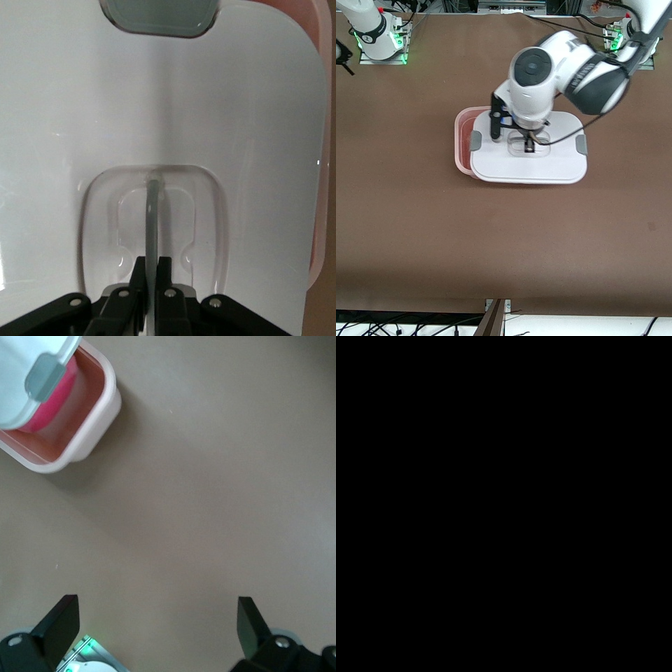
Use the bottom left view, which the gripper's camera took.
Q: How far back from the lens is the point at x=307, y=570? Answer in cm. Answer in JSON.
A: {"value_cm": 59.3}
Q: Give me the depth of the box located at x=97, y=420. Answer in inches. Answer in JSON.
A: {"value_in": 18.5}
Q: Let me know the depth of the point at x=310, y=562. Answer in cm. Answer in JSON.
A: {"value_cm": 59.0}
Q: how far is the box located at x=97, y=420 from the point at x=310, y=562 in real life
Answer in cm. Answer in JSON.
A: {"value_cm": 53.3}
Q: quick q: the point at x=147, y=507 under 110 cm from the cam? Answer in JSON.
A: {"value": true}
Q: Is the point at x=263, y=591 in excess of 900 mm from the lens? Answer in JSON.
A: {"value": false}
